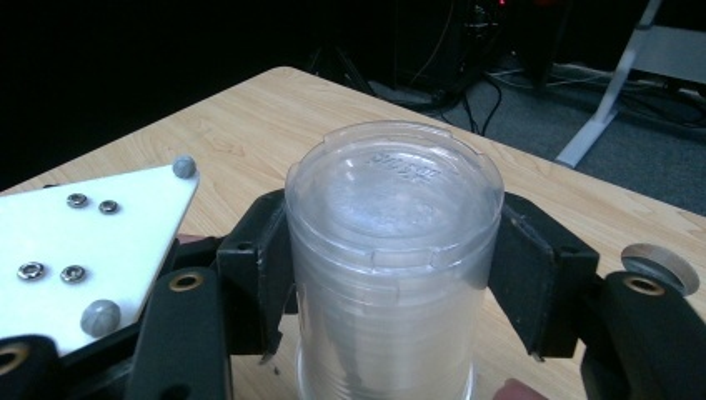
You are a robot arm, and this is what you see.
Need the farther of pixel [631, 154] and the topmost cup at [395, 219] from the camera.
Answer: pixel [631, 154]
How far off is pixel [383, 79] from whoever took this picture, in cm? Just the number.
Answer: 166.7
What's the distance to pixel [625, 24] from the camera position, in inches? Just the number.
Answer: 63.3
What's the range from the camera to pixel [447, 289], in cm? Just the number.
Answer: 8.0
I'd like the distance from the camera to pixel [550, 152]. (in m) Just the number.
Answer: 1.371
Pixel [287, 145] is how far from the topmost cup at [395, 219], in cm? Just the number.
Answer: 36.5
